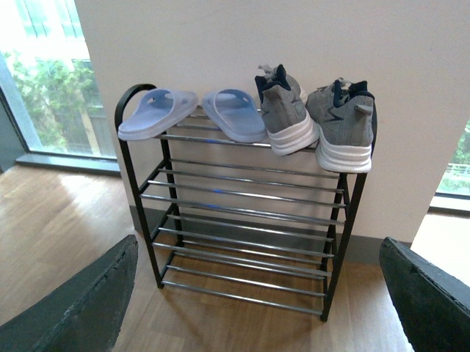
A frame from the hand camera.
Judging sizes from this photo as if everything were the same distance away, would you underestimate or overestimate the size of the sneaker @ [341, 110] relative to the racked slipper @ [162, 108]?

Overestimate

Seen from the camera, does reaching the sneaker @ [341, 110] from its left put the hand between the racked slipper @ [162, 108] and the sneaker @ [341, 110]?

Yes

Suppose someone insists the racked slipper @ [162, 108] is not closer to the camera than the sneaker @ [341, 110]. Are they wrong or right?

Right

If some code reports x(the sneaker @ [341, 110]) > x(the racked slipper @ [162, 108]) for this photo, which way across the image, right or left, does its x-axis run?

Right

